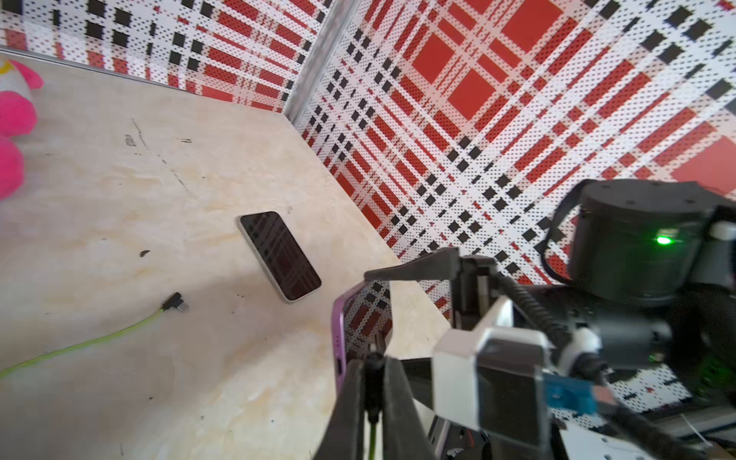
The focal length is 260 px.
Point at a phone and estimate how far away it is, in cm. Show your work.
Position in the image: (289, 270)
Opposite edges: (253, 214), (305, 295)
Span in pixels = √((305 - 253)² + (295 - 214)²) = 96 px
True span ≈ 14.7 cm
Distance = focal length × true span / span in pixels = 260 × 14.7 / 96 = 39.8 cm
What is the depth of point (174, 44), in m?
0.489
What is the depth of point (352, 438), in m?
0.062
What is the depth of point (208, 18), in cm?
49.3
